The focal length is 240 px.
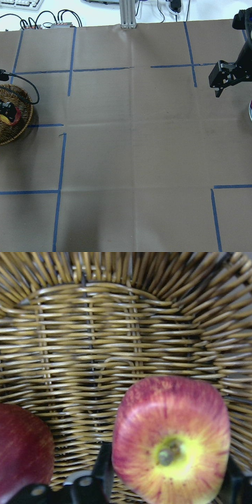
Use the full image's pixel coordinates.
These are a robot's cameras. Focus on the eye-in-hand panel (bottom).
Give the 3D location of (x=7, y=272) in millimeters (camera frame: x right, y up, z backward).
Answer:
(-78, 69, -164)

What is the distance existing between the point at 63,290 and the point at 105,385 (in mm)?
76

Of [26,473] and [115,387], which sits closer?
[26,473]

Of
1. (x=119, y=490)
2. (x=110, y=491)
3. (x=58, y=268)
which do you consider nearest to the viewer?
(x=110, y=491)

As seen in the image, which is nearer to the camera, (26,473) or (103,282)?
(26,473)

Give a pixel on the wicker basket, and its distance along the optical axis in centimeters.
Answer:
(126, 330), 18.1 centimeters

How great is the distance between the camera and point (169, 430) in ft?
0.381

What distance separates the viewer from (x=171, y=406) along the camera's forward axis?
11.5cm

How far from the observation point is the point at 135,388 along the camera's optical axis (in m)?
0.128

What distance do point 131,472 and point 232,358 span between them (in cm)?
10.7

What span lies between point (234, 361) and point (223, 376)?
14mm

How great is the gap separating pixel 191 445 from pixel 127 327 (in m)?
0.100

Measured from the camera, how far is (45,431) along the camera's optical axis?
0.569 feet

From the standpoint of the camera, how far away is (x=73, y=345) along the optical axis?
185 millimetres

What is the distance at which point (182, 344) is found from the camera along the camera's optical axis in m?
0.183

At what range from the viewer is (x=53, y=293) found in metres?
0.178

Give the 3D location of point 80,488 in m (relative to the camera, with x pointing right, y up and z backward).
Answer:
(-0.020, -0.048, -0.107)

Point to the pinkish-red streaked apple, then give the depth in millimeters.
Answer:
[171,441], 117 millimeters

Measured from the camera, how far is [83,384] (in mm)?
189
